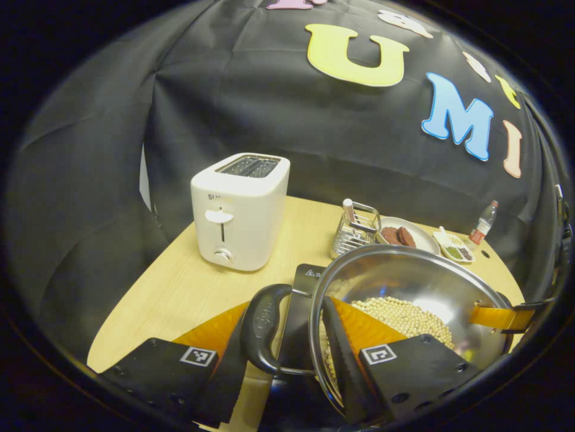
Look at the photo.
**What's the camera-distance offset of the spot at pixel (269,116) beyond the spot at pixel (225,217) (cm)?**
about 23.8 centimeters

